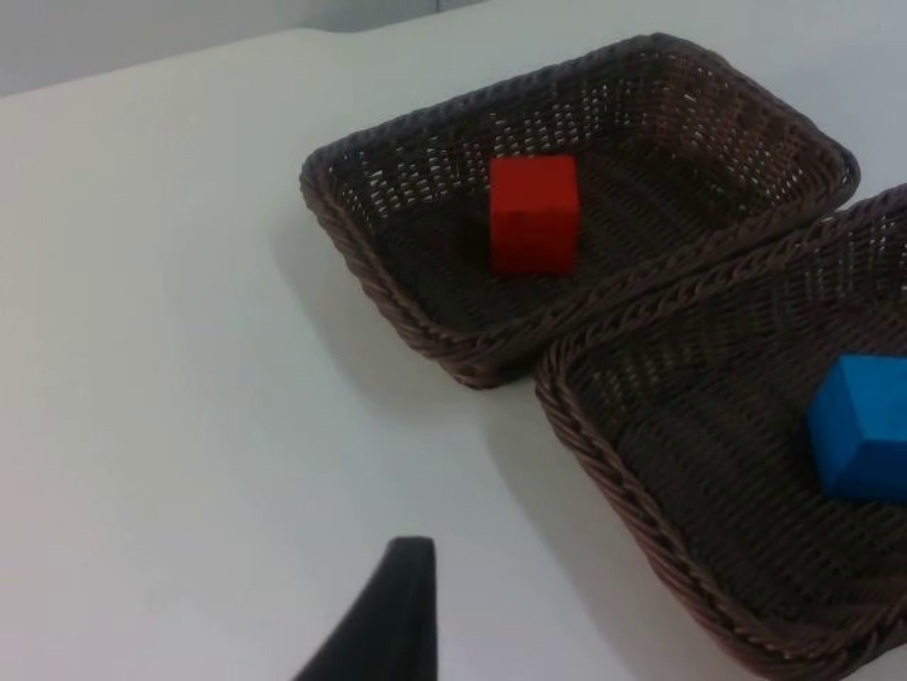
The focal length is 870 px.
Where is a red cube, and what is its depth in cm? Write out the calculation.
Position in the image: (533, 190)
Endpoints: (534, 158), (534, 273)
Size in pixels = 273 - 158 = 115 px
Real size ≈ 6.6 cm
Distance = focal length × real size / size in pixels = 870 × 6.6 / 115 = 49.9 cm
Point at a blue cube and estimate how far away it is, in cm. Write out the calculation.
Position in the image: (858, 412)
Endpoints: (857, 355), (857, 498)
Size in pixels = 498 - 355 = 143 px
Real size ≈ 7.0 cm
Distance = focal length × real size / size in pixels = 870 × 7.0 / 143 = 42.6 cm
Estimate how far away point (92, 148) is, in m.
0.635
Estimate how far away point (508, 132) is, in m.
0.564
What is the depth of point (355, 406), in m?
0.481
